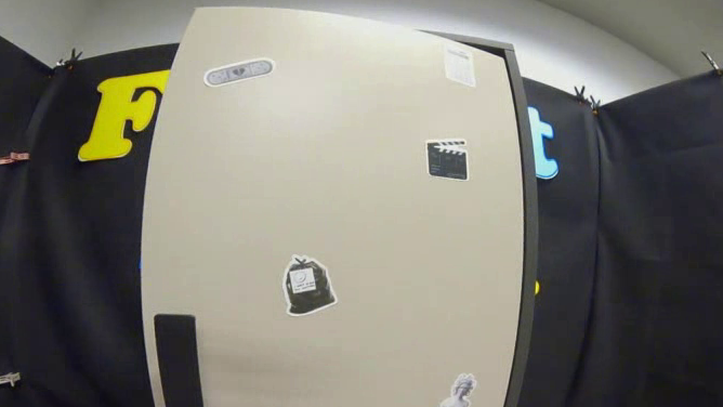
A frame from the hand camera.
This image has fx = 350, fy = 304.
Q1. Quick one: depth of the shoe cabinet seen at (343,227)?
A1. 0.297 m

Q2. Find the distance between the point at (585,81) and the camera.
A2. 1.099 m

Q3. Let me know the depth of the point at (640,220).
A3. 0.840 m

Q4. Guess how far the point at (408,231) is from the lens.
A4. 0.312 m

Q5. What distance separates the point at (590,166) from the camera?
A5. 0.998 m

